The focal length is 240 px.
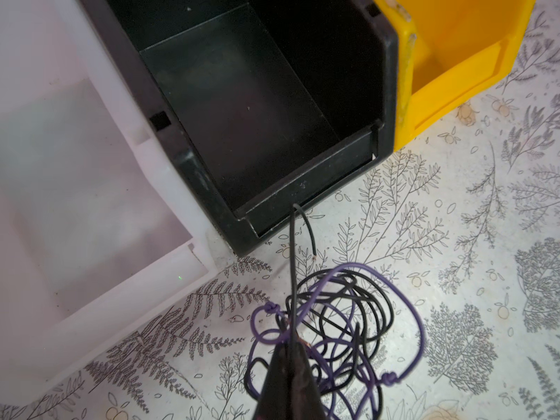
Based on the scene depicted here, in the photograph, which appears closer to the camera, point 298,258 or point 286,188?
point 286,188

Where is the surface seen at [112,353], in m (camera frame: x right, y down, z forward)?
(-0.103, 0.083, 0.149)

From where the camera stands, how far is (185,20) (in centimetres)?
18.5

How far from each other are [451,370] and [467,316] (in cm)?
3.7

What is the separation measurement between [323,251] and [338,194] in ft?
0.137

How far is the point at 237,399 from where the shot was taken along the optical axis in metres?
0.146

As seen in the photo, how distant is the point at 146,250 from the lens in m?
0.161

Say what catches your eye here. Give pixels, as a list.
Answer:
- black cable (292,254)

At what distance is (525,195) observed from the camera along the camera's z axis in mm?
182

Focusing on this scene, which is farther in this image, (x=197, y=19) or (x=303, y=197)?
(x=197, y=19)

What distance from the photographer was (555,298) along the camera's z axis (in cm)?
16.7

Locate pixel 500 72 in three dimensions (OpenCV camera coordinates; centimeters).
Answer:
(15.5, -9.0, 16.0)

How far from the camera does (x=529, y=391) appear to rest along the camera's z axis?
15.3 centimetres

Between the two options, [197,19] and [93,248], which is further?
[197,19]

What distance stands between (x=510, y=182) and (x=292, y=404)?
23.2 cm

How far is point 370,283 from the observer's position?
0.535 ft

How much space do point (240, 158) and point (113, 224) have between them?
3.68 inches

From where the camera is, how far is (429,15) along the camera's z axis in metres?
0.188
